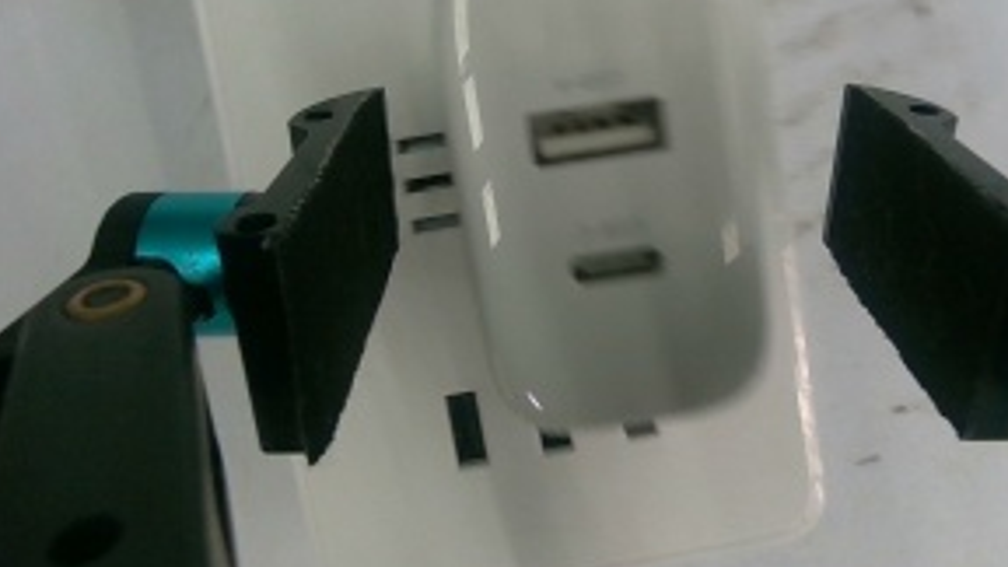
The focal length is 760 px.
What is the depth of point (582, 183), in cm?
10.9
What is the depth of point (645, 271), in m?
0.11
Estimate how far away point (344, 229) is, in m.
0.09
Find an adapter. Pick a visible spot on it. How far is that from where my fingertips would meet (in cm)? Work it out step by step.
Where the fingertips would meet: at (612, 229), depth ≈ 11.2 cm
Adapter: at (607, 201), depth ≈ 10.9 cm
Ahead = object depth − fingertip depth = 10.9 − 11.2 = -0.3 cm
Right of the fingertips ≈ -0.1 cm
Down from the fingertips ≈ -0.4 cm
Total distance = √(ahead² + right² + down²) = √((-0.3)² + (-0.1)² + (-0.4)²) = 0.5 cm
